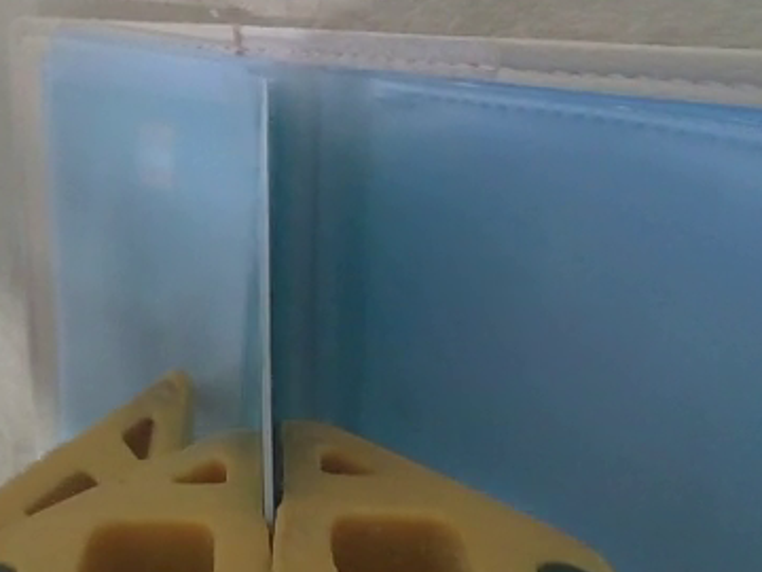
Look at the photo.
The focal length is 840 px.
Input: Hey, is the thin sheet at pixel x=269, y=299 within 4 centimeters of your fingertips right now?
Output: yes
